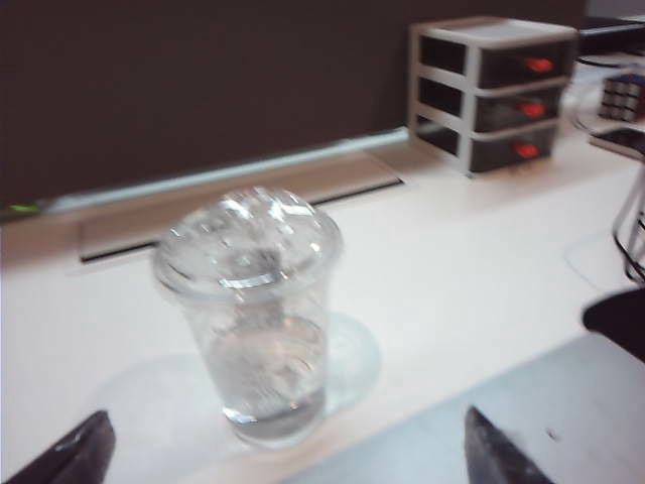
Query: What's the additional depth of point <43, 189> compared with the coffee cup near <253, 323>? A rough figure will do. Spell it out.
Result: Twelve inches.
Query: What's the additional depth of point <585, 113> compared with point <452, 413>? A rough figure will do. Spell it out.
Result: Twenty inches.
Query: What's the additional depth of point <197, 208> compared with point <421, 269>? A rough figure will do. Spell it out.
Result: Five inches.
Query: Please report the distance between the lens and point <49, 35>. A rough figure will do. Spell it out.
Result: Eighteen inches.
Query: Give me the depth of point <17, 81>. A rough figure will do. Spell it out.
Result: Eighteen inches.
